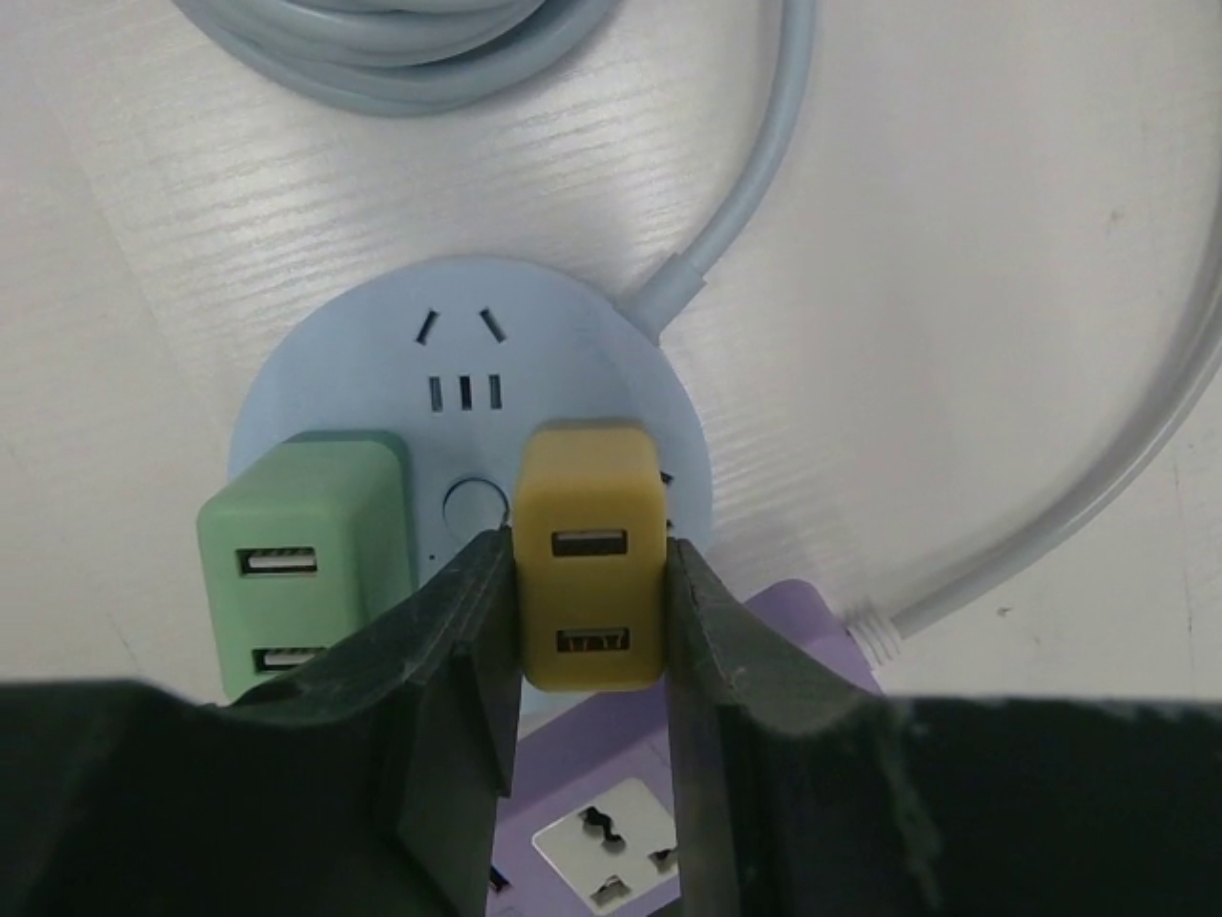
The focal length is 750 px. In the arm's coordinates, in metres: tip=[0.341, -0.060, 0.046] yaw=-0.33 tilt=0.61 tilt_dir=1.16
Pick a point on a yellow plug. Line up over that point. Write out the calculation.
Yellow plug: at (592, 501)
Where the gripper would land: (596, 546)
Error right in the image ≈ -0.001 m
Error up in the image ≈ 0.015 m
Image right, in the arm's axes = (cos(yaw), sin(yaw)) = (cos(-0.33), sin(-0.33)) = (0.946, -0.324)
Image up, in the arm's axes = (-sin(yaw), cos(yaw)) = (0.324, 0.946)
Move = error right · image right + error up · image up = -0.001 · (0.946, -0.324) + 0.015 · (0.324, 0.946) = (0.004, 0.015) m
New position = tip + move = (0.341, -0.060) + (0.004, 0.015) = (0.345, -0.045) m
Length of the move = √(0.004² + 0.015²) = 0.016 m
Lined up before moving (within 0.02 m)? 0.016 < 0.02, so yes
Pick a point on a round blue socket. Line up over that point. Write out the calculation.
Round blue socket: at (459, 354)
Where the gripper would land: (596, 546)
Error right in the image ≈ -0.028 m
Error up in the image ≈ 0.037 m
Image right, in the arm's axes = (cos(yaw), sin(yaw)) = (cos(-0.33), sin(-0.33)) = (0.946, -0.324)
Image up, in the arm's axes = (-sin(yaw), cos(yaw)) = (0.324, 0.946)
Move = error right · image right + error up · image up = -0.028 · (0.946, -0.324) + 0.037 · (0.324, 0.946) = (-0.014, 0.044) m
New position = tip + move = (0.341, -0.060) + (-0.014, 0.044) = (0.327, -0.016) m
Length of the move = √((-0.014)² + 0.044²) = 0.046 m
Lined up before moving (within 0.02 m)? 0.046 ≥ 0.02, so no
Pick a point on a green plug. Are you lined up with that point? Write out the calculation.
Green plug: at (306, 564)
Where the gripper would land: (596, 546)
Error right in the image ≈ -0.053 m
Error up in the image ≈ 0.003 m
Image right, in the arm's axes = (cos(yaw), sin(yaw)) = (cos(-0.33), sin(-0.33)) = (0.946, -0.324)
Image up, in the arm's axes = (-sin(yaw), cos(yaw)) = (0.324, 0.946)
Move = error right · image right + error up · image up = -0.053 · (0.946, -0.324) + 0.003 · (0.324, 0.946) = (-0.049, 0.020) m
New position = tip + move = (0.341, -0.060) + (-0.049, 0.020) = (0.292, -0.040) m
Length of the move = √((-0.049)² + 0.020²) = 0.053 m
Lined up (within 0.02 m)? 0.053 ≥ 0.02, so no
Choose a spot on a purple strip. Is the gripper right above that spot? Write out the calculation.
Purple strip: at (592, 841)
Where the gripper would land: (596, 546)
Error right in the image ≈ -0.002 m
Error up in the image ≈ -0.082 m
Image right, in the arm's axes = (cos(yaw), sin(yaw)) = (cos(-0.33), sin(-0.33)) = (0.946, -0.324)
Image up, in the arm's axes = (-sin(yaw), cos(yaw)) = (0.324, 0.946)
Move = error right · image right + error up · image up = -0.002 · (0.946, -0.324) + (-0.082) · (0.324, 0.946) = (-0.028, -0.077) m
New position = tip + move = (0.341, -0.060) + (-0.028, -0.077) = (0.313, -0.137) m
Length of the move = √((-0.028)² + (-0.077)²) = 0.082 m
Lined up (within 0.02 m)? 0.082 ≥ 0.02, so no
